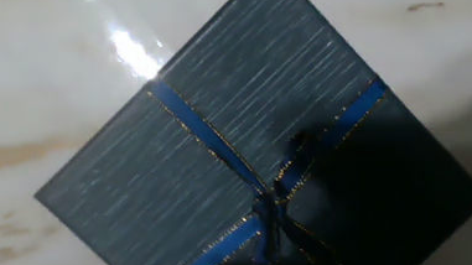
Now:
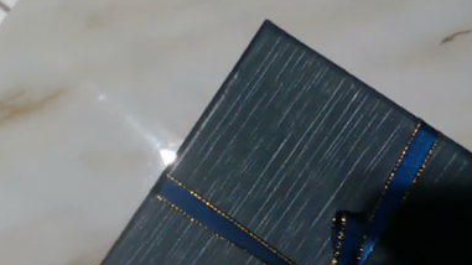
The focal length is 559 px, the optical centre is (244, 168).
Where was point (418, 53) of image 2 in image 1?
[386, 15]
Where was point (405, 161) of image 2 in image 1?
[355, 105]
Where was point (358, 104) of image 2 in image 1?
[330, 51]
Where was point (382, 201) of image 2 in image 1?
[331, 133]
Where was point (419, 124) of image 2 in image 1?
[374, 77]
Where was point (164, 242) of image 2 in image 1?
[147, 132]
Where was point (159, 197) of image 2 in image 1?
[149, 93]
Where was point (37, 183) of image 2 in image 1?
[27, 58]
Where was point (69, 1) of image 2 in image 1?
out of view
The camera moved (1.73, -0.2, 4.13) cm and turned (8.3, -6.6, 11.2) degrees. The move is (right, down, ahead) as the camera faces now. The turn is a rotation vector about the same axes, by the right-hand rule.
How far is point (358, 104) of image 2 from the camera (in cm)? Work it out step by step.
In image 1: (330, 51)
Lens distortion: small
Without the rotation = (330, 51) rotated by (-8.3, 6.6, -11.2) degrees = (378, 111)
Parallax in x = 378 - 358 = 20 px
Pixels from centre = 378 - 244 = 134 px
Depth = (focal length × move right - pixels from centre × move ahead) / parallax = (559 × 1.73 - 134 × 4.13) / 20 = (967.07 - 553.42) / 20 = 413.65 / 20 = 20.7 cm
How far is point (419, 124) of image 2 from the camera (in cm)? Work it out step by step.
In image 1: (374, 77)
Lens distortion: small
Without the rotation = (374, 77) rotated by (-8.3, 6.6, -11.2) degrees = (428, 127)
Parallax in x = 428 - 419 = 9 px, too small to triangulate
Estimated depth ≈ 21.0 cm
